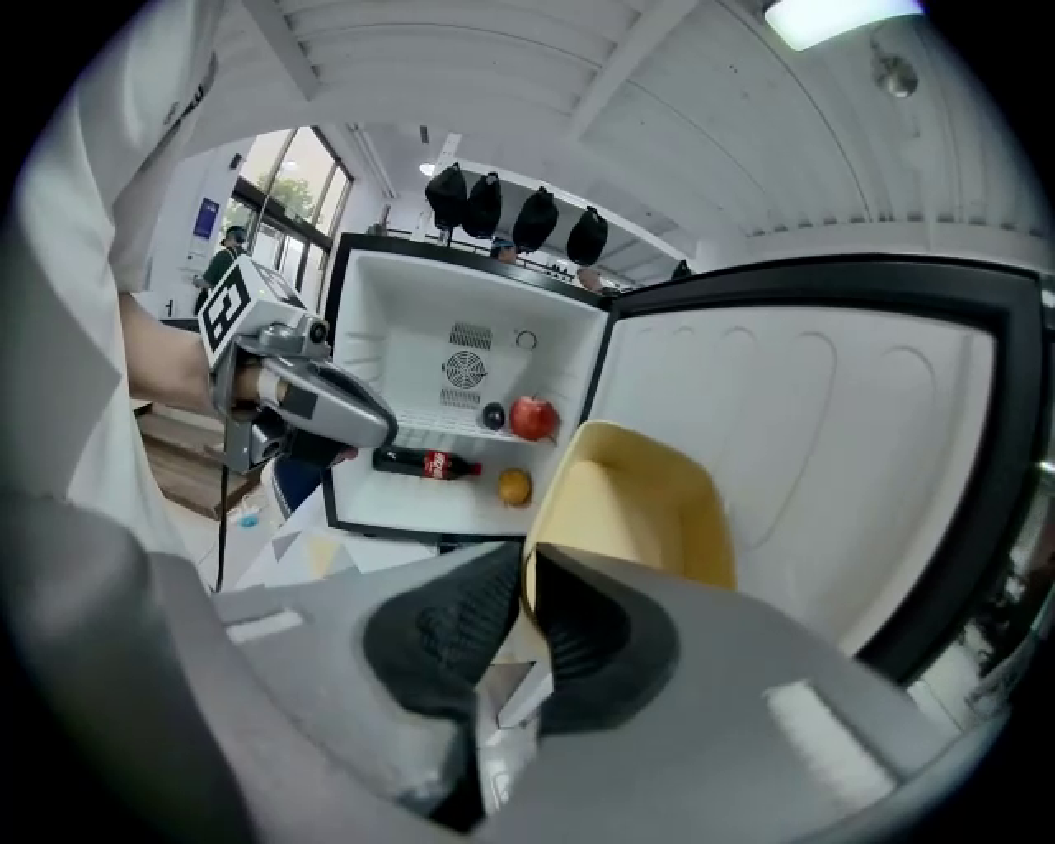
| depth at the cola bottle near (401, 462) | 51.5 centimetres |
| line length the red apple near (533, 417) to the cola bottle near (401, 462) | 32.4 centimetres |
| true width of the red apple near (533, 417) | 7.9 centimetres |
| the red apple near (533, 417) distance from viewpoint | 41.4 centimetres |
